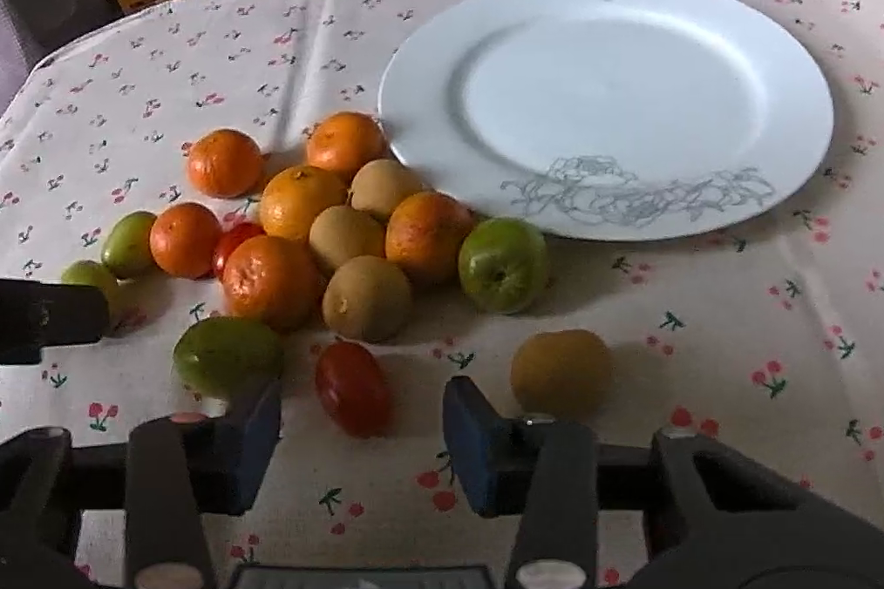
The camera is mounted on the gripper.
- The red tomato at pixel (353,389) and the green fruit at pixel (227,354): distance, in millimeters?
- It comes to 42 mm.
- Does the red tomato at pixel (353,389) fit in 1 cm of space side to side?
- No.
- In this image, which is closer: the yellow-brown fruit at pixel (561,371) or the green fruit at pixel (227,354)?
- Closer: the yellow-brown fruit
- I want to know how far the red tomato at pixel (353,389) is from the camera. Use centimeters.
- It's roughly 18.1 cm from the lens.
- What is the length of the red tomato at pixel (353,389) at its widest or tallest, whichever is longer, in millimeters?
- About 31 mm.
